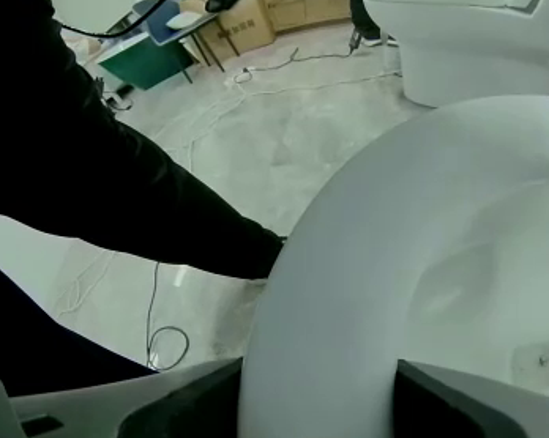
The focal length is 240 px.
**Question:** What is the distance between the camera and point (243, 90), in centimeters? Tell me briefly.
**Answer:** Along the camera's viewing axis, point (243, 90) is 138.5 centimeters out.

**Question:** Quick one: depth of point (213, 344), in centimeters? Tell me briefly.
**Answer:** In this image, the depth of point (213, 344) is roughly 58.2 centimeters.

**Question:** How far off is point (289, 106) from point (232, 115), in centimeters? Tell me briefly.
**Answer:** The vector from point (232, 115) to point (289, 106) has a length of 32.4 centimeters.

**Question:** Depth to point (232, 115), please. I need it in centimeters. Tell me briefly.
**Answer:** The range from the camera to point (232, 115) is 123.1 centimeters.

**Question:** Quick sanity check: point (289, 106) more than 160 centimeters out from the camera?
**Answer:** No.

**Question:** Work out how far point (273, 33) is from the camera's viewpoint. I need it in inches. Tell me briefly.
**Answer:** Looking through the camera, point (273, 33) is about 71.9 inches away.

